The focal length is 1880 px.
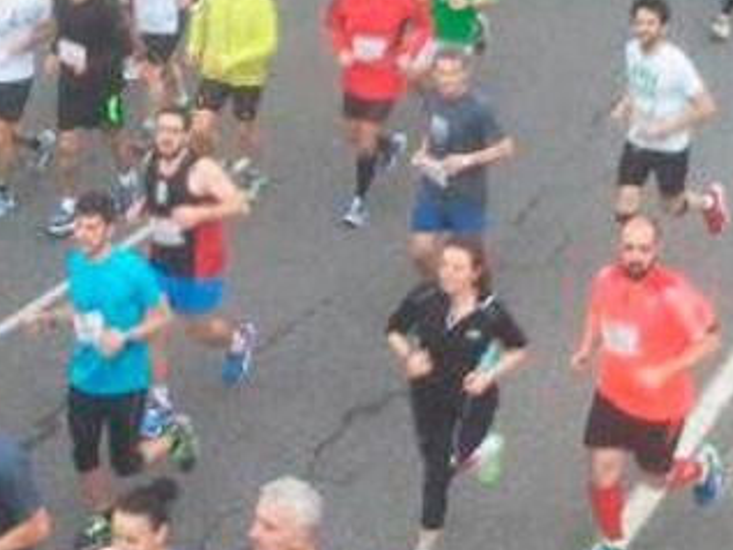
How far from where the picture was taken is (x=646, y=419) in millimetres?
8420

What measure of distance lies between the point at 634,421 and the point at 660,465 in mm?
279

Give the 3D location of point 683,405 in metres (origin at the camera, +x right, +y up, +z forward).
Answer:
(1.39, -0.58, 8.47)

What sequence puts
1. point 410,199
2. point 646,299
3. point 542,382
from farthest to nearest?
1. point 410,199
2. point 542,382
3. point 646,299

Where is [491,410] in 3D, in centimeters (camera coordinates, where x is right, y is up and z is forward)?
(54, -59, 832)

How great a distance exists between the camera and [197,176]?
9241mm

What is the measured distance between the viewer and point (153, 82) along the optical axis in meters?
13.4

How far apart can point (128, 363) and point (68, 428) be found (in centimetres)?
131

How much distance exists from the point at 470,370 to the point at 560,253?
170 inches

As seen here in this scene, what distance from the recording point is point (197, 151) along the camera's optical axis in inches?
373

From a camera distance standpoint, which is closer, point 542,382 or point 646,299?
point 646,299

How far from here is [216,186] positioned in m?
9.23

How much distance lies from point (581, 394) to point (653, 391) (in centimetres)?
214

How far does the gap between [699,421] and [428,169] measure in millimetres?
1973

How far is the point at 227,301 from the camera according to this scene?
1140cm

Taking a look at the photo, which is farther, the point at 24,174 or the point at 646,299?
the point at 24,174

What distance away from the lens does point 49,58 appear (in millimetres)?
12125

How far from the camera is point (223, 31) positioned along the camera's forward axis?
12156 mm

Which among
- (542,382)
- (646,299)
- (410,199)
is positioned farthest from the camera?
(410,199)

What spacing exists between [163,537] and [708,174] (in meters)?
8.38

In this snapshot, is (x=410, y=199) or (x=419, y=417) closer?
(x=419, y=417)

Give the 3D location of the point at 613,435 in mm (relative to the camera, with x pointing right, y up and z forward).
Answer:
(1094, -717, 8514)

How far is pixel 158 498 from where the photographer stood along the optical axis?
588 cm
